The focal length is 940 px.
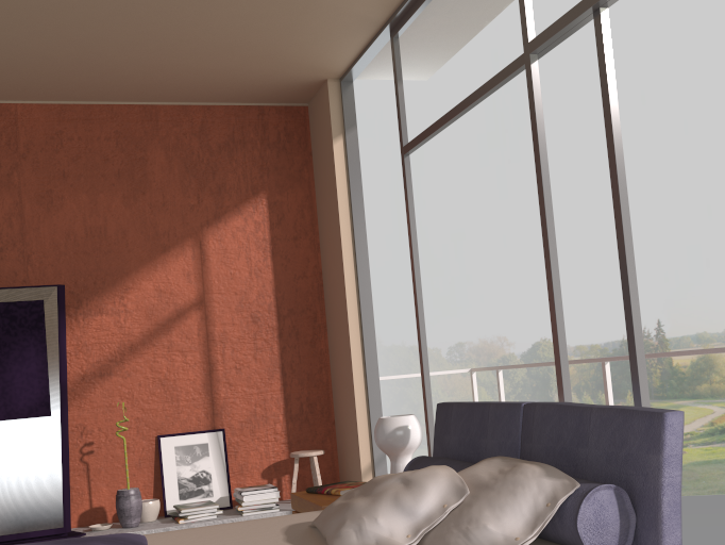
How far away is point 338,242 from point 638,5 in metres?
18.4

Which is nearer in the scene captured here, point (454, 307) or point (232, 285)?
point (232, 285)

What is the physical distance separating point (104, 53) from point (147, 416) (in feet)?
7.90

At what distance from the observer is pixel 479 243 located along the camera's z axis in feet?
77.5

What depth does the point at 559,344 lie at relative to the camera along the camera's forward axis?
382 centimetres

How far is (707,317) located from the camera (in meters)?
21.4

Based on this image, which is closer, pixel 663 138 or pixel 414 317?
pixel 663 138

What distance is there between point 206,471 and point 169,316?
1101 millimetres

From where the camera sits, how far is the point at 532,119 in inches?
156

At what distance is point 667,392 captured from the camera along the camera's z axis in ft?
70.9

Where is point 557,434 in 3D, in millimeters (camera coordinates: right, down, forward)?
(624, 519, 2975)

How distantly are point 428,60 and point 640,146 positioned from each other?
56.1 feet

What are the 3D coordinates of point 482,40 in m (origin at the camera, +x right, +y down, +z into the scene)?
(3.03, -5.83, 23.96)

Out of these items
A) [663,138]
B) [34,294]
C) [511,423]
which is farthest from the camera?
[663,138]

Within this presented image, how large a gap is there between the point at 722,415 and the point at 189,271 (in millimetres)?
17505

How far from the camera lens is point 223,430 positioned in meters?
6.62

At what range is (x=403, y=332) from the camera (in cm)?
2424

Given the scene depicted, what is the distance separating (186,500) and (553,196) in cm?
1789

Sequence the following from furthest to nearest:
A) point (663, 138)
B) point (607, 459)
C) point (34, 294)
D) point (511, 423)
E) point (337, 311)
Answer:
point (663, 138) > point (337, 311) > point (34, 294) > point (511, 423) > point (607, 459)

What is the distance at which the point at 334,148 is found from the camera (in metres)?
6.53

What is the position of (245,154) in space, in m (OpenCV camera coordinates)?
(-0.85, -0.85, 6.94)

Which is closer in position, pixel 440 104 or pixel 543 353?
pixel 543 353

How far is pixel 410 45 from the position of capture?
605cm
